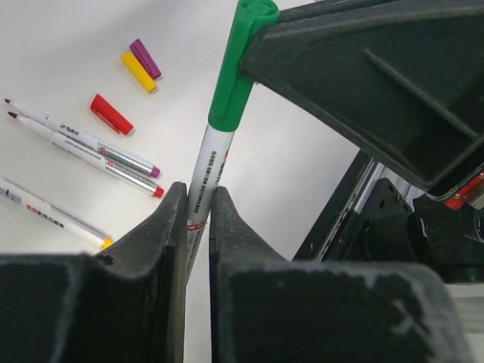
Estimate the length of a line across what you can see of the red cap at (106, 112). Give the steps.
Real size: about 4.0 cm
Edge pixels: (92, 100), (129, 132)
Size in the image = sqrt((129 - 92)^2 + (132 - 100)^2) = 49 px
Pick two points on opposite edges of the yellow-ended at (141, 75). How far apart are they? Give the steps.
Real size: about 4.4 cm
Edge pixels: (124, 53), (153, 91)
Size in the image = sqrt((153 - 124)^2 + (91 - 53)^2) = 48 px
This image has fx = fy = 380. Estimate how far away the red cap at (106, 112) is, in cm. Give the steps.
Depth = focal length * real size / size in the image = 380 * 4.0 / 49 = 31.0 cm
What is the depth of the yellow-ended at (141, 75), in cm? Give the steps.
Depth = focal length * real size / size in the image = 380 * 4.4 / 48 = 34.8 cm
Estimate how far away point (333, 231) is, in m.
0.43
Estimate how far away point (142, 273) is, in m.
0.07
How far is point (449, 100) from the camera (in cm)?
12.0
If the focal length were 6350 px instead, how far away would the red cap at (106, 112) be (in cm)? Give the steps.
Depth = focal length * real size / size in the image = 6350 * 4.0 / 49 = 518.4 cm
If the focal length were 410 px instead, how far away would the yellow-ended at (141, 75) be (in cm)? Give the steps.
Depth = focal length * real size / size in the image = 410 * 4.4 / 48 = 37.6 cm
